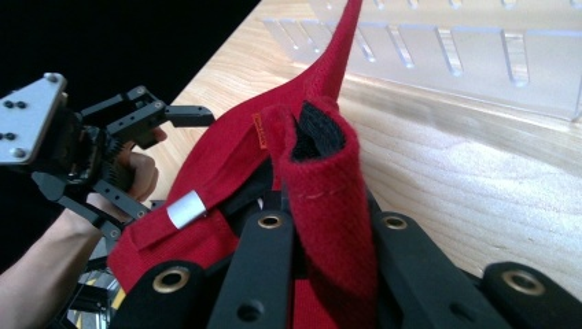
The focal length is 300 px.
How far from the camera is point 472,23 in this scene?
0.790 ft

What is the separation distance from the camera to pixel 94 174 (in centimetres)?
20.4

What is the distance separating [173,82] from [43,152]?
855mm

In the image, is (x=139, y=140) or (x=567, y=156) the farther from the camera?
(x=139, y=140)

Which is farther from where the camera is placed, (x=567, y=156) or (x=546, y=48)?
(x=567, y=156)

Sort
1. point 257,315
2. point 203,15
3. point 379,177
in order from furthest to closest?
point 203,15 > point 379,177 > point 257,315

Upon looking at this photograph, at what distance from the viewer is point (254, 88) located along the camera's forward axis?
408 millimetres

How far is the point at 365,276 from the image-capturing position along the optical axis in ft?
0.216

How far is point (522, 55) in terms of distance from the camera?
0.161 metres

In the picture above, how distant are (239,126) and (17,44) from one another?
0.887m

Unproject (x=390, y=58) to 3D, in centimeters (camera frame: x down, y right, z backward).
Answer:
(-8.7, 8.2, -24.3)

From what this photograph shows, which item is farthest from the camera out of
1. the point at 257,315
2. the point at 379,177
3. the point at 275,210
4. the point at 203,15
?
the point at 203,15

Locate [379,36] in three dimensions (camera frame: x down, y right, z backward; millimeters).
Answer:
(-98, 68, -227)

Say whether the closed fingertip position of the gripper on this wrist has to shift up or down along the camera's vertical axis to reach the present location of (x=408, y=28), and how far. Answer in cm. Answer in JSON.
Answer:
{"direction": "up", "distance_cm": 9.8}

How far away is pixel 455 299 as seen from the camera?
52mm

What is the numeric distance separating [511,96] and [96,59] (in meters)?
0.976

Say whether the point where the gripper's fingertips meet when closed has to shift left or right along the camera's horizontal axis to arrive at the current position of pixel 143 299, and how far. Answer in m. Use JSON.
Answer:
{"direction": "left", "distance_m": 0.035}

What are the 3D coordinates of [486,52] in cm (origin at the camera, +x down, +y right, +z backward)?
(-6.6, 11.6, -17.4)

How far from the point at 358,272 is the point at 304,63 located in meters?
0.341

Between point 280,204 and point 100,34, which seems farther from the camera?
point 100,34

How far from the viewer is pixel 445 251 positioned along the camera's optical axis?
0.181 meters

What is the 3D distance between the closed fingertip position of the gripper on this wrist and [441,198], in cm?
12.7

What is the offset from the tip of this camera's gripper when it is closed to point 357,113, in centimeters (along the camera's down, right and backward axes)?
(-5.4, 5.3, -16.5)

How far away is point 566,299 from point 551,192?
15.0 cm

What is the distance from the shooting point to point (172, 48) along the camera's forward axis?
920 mm

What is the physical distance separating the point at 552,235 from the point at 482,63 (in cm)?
10.5

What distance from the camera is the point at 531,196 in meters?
0.170
